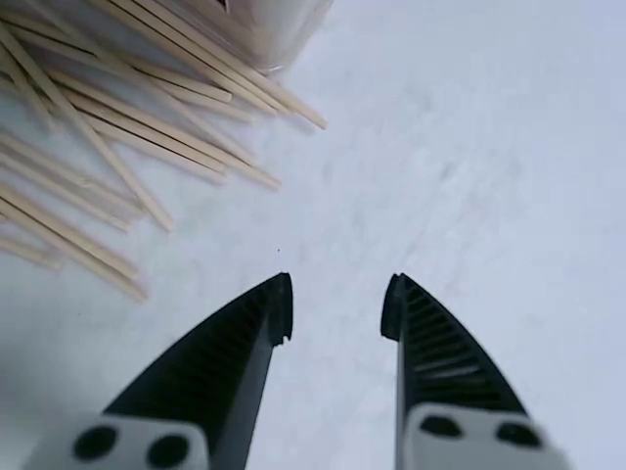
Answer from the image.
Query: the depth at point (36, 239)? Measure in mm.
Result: 225 mm
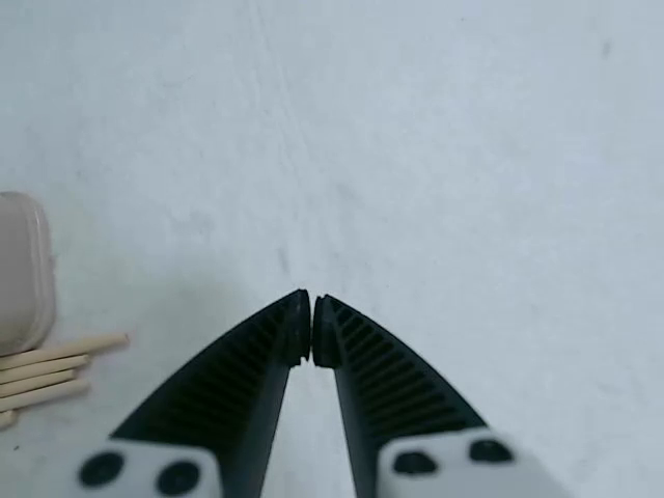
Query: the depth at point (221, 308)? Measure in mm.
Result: 205 mm
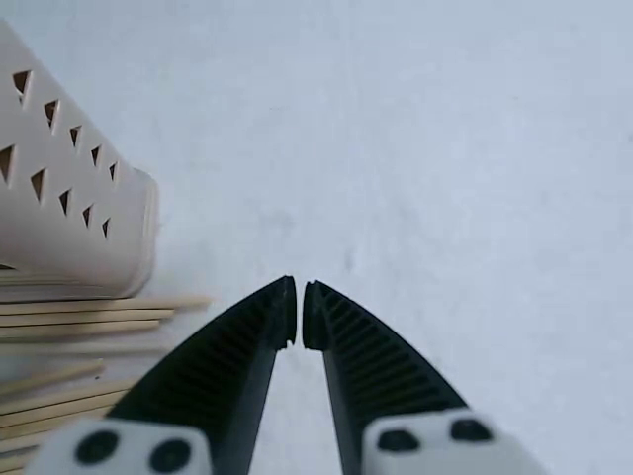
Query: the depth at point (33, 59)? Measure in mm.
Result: 146 mm
